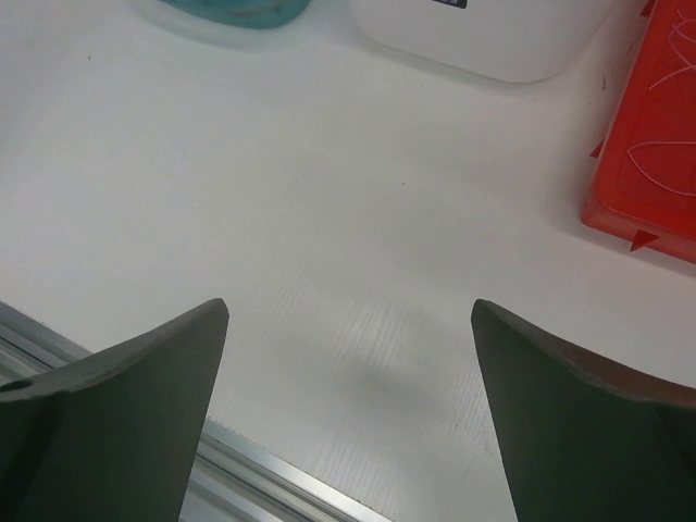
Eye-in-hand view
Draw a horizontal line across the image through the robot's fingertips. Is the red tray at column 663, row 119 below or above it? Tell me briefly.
In the image, the red tray at column 663, row 119 is above the robot's fingertips.
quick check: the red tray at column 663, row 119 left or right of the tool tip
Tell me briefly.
Easy: right.
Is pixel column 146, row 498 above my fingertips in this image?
No.
